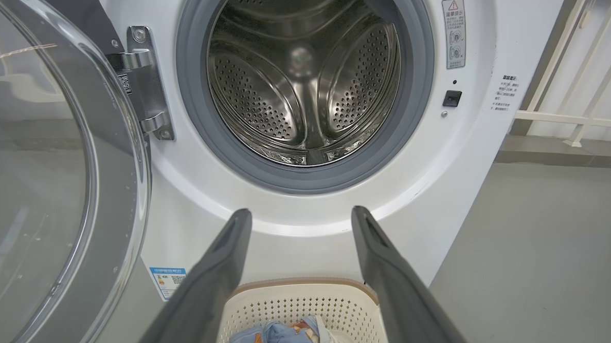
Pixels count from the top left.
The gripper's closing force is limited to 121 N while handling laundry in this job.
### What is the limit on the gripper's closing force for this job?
The closing force is limited to 121 N.

### What is the distance between the camera and the blue energy sticker seen at [168, 278] (metres)?
0.468

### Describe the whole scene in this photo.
A white front-loading washing machine with a metal drum stands on a grey floor. A cream-coloured basket with some clothes in it sits in front of the machine. Two dark gripper fingers reach in from the bottom of the view.

### From where this photo was taken, how far away is the basket seen at [299, 307] (metres)?
0.471

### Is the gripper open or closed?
It is open.

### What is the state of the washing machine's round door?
The door is open, swung out to the left.

### Is the grey warning label seen at [452, 32] more distant from the camera than 0.2 m?
yes

### Can you measure the point at [548, 112] to the basket seen at [299, 307] (metres)?
1.591

